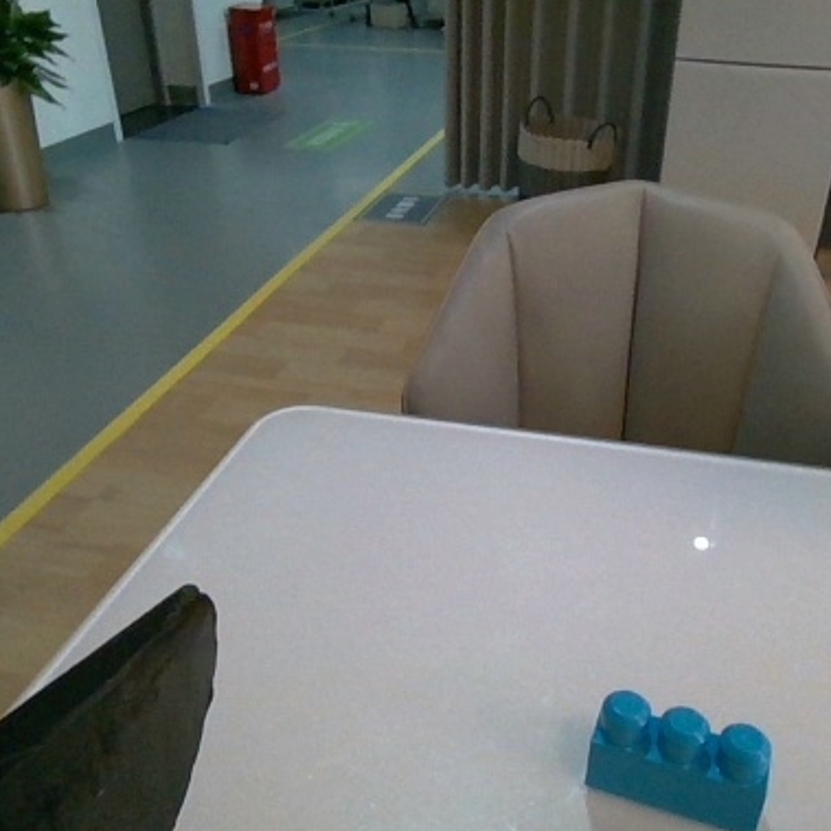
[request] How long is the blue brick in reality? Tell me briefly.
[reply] Measured along its longest side, the blue brick is about 90 millimetres.
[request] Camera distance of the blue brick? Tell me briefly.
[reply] The blue brick sits 454 millimetres from the camera.
